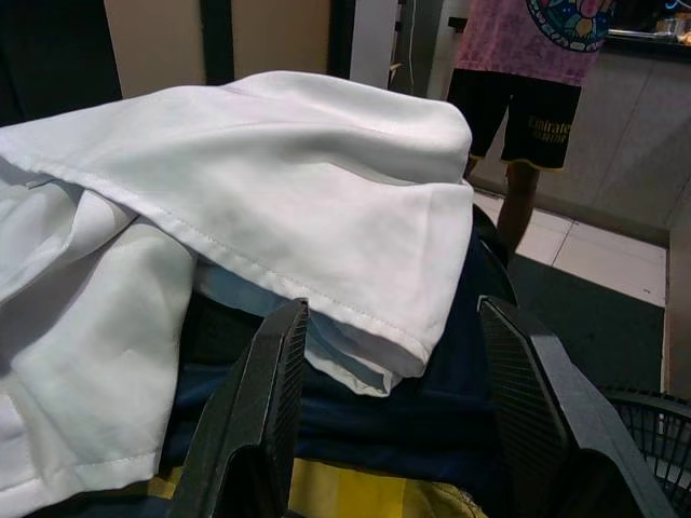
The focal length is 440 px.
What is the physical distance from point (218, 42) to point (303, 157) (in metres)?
0.720

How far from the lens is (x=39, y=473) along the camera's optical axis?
0.136m

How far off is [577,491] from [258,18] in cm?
93.3

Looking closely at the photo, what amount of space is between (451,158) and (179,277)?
170 mm

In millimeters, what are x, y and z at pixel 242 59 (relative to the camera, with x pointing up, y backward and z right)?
(372, -838, -201)

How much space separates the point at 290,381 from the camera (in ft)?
0.272

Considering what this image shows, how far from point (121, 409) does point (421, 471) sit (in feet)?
0.360

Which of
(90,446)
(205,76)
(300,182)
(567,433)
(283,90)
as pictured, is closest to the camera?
(567,433)

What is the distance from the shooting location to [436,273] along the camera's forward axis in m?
0.189

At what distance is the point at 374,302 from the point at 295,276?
1.25 inches

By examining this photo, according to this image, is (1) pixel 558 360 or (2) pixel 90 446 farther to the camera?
(2) pixel 90 446

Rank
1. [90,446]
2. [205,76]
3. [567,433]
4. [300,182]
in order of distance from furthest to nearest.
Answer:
[205,76], [300,182], [90,446], [567,433]

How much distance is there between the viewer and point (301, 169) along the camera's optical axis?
0.197m

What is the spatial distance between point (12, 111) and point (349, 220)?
0.975ft

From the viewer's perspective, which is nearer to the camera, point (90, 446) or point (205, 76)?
point (90, 446)

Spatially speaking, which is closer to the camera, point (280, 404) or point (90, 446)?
point (280, 404)

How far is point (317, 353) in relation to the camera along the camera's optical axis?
164 mm

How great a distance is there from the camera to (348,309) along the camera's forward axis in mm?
158

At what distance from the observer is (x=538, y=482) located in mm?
75

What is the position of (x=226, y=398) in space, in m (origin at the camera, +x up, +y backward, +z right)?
(-0.025, -0.075, -0.021)

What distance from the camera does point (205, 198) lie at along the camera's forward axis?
17.3 centimetres

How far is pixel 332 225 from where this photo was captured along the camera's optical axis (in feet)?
0.609

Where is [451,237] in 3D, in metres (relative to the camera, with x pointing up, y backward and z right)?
(0.007, -0.196, 0.047)
